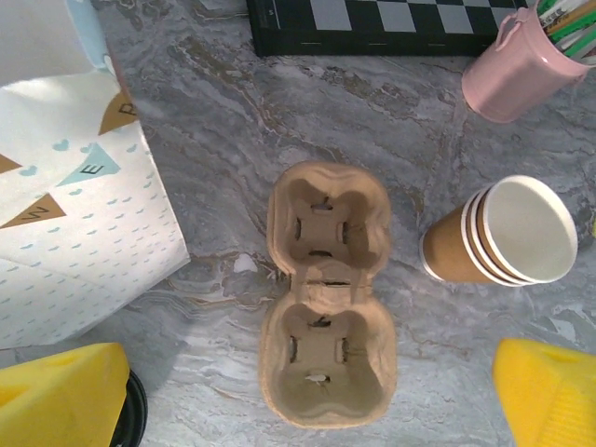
In camera coordinates, the cups at (503, 233) has a depth of 11.9 inches.
Between the point at (180, 101) and the tray at (326, 298), the one more in the foreground is the tray at (326, 298).
Between the point at (376, 377) and the point at (343, 106), the one that comes first in depth is the point at (376, 377).
Along the camera's viewing axis, the point at (365, 205) is 13.3 inches out.
The point at (390, 381) sits 11.2 inches from the camera.
Measured from the camera, the point at (237, 291) is 13.1 inches away.
